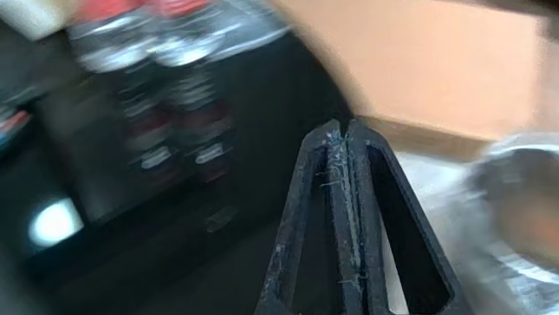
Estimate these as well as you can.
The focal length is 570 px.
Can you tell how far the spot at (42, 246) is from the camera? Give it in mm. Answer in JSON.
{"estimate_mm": 466}
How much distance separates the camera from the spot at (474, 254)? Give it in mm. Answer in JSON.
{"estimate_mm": 595}
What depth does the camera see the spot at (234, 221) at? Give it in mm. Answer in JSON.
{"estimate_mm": 470}
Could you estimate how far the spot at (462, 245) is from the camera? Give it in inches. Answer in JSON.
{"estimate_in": 24.0}
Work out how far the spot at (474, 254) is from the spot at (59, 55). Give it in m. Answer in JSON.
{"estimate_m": 0.502}
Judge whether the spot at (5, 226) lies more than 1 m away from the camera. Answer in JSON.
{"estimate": false}
